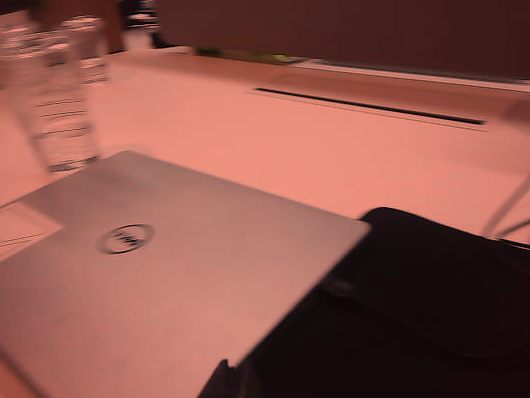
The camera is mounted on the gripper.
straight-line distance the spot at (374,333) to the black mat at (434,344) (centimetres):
3.4
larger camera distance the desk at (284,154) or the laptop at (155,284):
desk
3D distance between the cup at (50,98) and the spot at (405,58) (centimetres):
50.3
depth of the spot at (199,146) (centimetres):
57.4
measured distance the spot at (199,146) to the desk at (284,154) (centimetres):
11.6
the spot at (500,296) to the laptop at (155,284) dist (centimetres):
22.8
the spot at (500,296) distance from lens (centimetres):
28.7
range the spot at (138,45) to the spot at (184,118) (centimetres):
60.7
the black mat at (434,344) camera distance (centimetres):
26.0
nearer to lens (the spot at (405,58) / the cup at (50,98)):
cup at (50,98)
